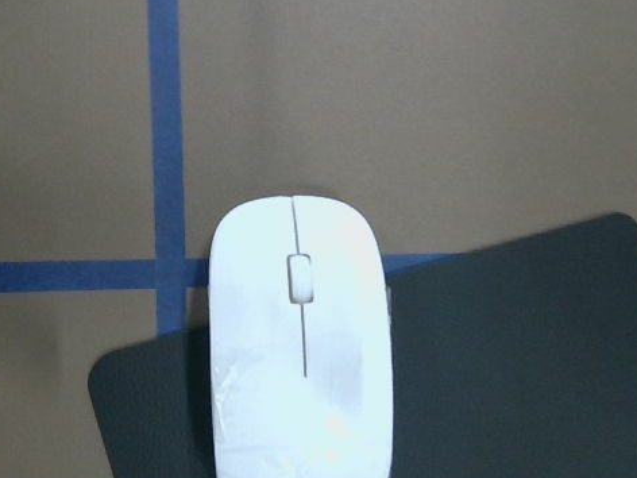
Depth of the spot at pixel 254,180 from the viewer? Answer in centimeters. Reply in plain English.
From where the picture was taken, the spot at pixel 254,180 is about 21.2 centimeters away.

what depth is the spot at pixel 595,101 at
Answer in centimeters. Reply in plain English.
From where the picture was taken, the spot at pixel 595,101 is about 23.5 centimeters away.

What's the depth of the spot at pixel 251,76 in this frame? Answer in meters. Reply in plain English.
The distance from the camera to the spot at pixel 251,76 is 0.209 meters.

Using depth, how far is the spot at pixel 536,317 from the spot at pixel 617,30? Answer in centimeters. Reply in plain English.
Taking depth into account, the spot at pixel 536,317 and the spot at pixel 617,30 are 11.0 centimeters apart.

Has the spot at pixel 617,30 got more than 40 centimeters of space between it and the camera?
no

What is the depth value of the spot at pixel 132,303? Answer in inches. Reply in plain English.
From where the picture was taken, the spot at pixel 132,303 is about 8.1 inches away.

